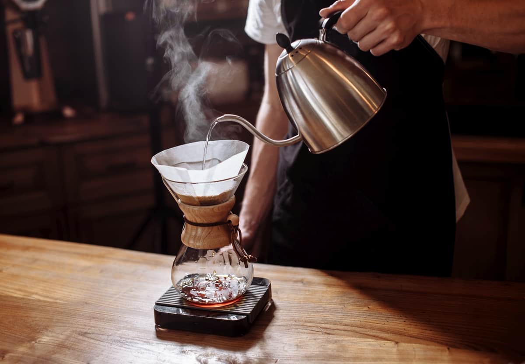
Between the black scale platform and the leather cord knot, who has larger size in reality? Answer in a sentence.
For the black scale platform versus the leather cord knot, the larger object is the black scale platform.
If I drew a straight line from the stainless steel kettle seen at x=320, y=92 to the white paper filter seen at x=192, y=165, how long would it be? Roughly is fine. Answer in a sentence.
The distance of the stainless steel kettle seen at x=320, y=92 from the white paper filter seen at x=192, y=165 is about 0.3m.
